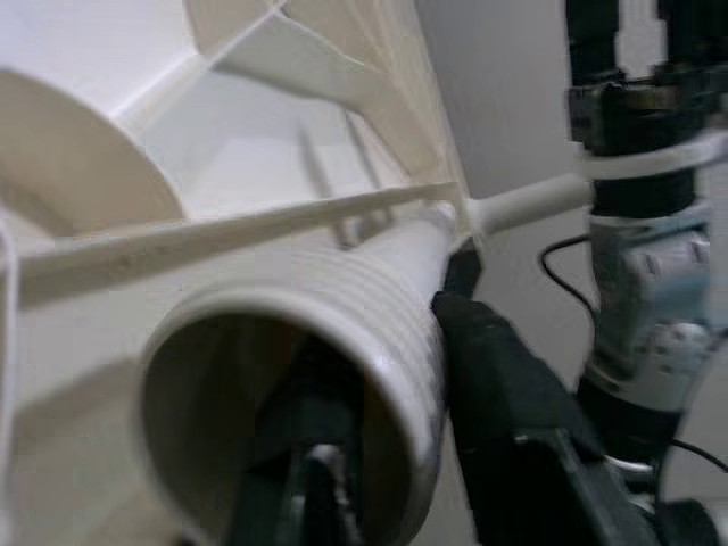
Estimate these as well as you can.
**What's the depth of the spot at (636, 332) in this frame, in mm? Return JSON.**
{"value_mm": 248}

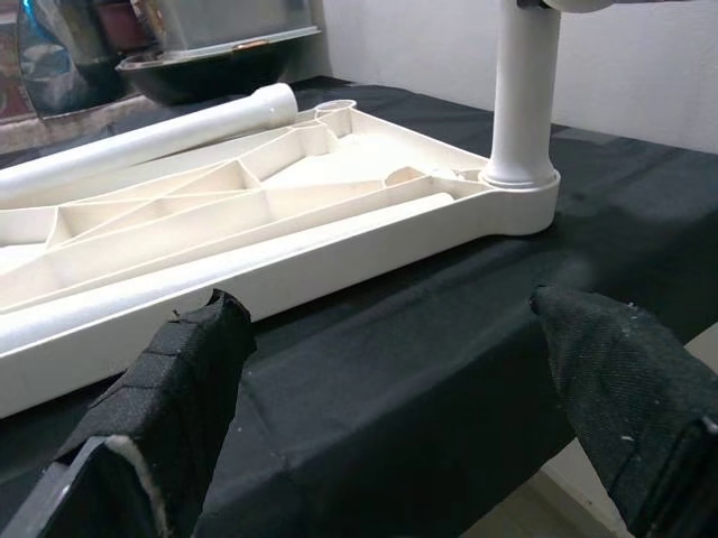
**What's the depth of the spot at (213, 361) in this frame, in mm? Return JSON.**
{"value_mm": 81}

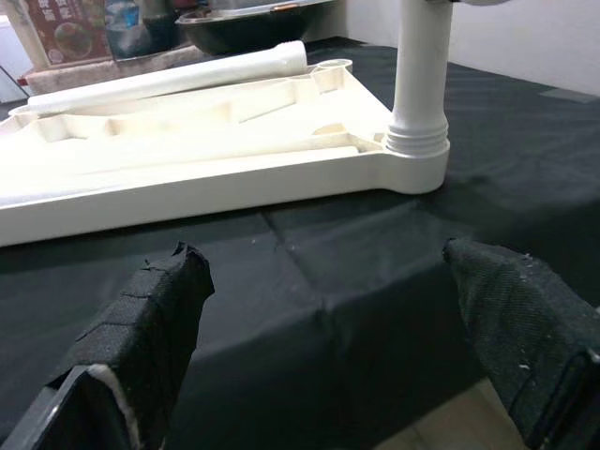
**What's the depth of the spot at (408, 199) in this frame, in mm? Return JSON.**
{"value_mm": 293}

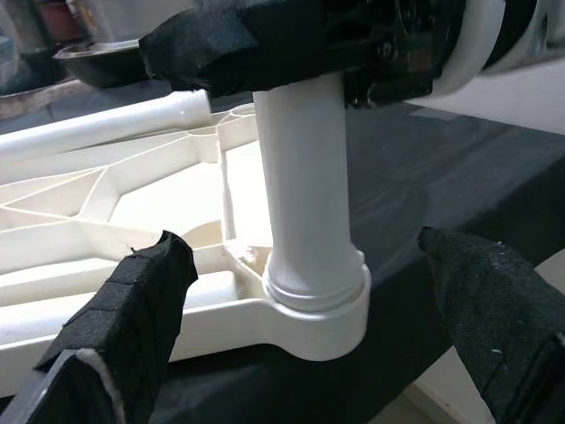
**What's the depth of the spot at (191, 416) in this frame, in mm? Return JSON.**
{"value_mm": 179}

